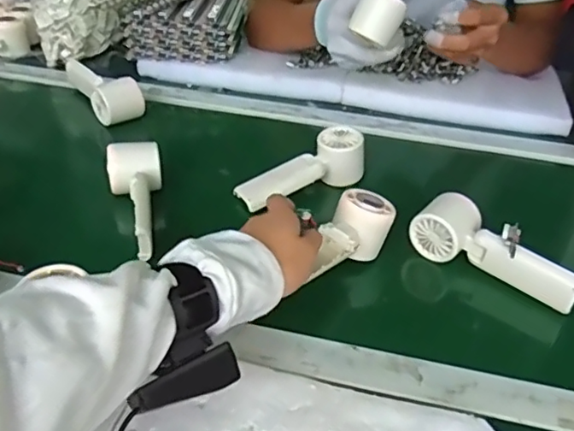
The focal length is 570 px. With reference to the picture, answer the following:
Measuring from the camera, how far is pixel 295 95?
85.2 cm

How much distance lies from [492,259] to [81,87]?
2.198 feet

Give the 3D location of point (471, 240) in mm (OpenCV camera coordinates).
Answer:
(184, 25, 558)

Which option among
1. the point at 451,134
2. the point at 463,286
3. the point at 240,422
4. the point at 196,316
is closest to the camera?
the point at 196,316

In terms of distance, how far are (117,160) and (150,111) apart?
12.06 inches

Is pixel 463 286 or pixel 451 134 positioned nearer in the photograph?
pixel 463 286

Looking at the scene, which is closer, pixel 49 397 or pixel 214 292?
pixel 49 397

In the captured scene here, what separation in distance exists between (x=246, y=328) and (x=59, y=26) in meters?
0.674

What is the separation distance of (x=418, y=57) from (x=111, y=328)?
2.349 ft

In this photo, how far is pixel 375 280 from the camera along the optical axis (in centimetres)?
92.6

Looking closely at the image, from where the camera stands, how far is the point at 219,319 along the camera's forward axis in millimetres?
380

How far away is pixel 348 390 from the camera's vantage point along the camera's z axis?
43.3cm

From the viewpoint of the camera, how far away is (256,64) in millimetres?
891

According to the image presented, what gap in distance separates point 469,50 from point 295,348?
0.454 metres

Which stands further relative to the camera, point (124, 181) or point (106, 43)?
point (106, 43)

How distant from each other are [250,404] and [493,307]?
284 millimetres

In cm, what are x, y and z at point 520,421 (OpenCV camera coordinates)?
(17.8, 15.7, 42.9)

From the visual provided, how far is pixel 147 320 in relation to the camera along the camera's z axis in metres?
0.328

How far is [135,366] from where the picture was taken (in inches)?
13.06

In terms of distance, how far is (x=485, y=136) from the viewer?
0.800m

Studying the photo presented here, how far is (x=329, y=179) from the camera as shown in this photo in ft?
2.191

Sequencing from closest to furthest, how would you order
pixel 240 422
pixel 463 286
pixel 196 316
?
pixel 196 316, pixel 240 422, pixel 463 286

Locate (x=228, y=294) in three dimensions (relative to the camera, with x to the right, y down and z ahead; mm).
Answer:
(-39, 52, 377)
